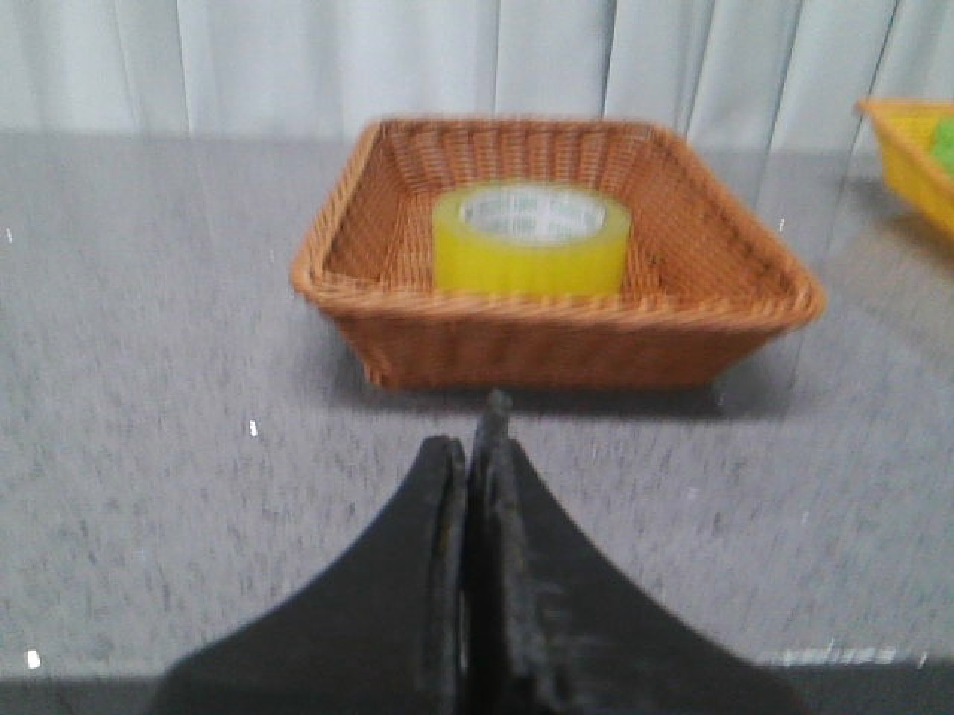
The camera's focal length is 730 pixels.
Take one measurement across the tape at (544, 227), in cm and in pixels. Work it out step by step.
Real size ≈ 10.2 cm
Edge pixels: (434, 239), (626, 239)
Size in the image = 626 − 434 = 192 px
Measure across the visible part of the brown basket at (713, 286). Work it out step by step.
Real size ≈ 24.0 cm
Edge pixels: (298, 252), (790, 255)
Size in the image = √((790 − 298)² + (255 − 252)²) = 492 px
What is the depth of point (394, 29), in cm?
72.8
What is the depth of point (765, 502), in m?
0.30
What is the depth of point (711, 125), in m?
0.79
